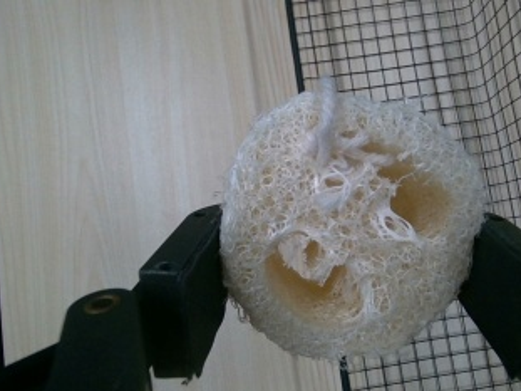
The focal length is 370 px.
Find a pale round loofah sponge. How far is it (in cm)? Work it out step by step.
Location: (354, 205)
Endpoints: (313, 356), (381, 105)
Size in pixels = √((381 − 313)² + (356 − 105)²) = 260 px
True size ≈ 5.1 cm
Depth = focal length × true size ÷ size in pixels = 370 × 5.1 ÷ 260 = 7.3 cm
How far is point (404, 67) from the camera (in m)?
0.285
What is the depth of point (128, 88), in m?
0.284
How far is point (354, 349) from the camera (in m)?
0.073
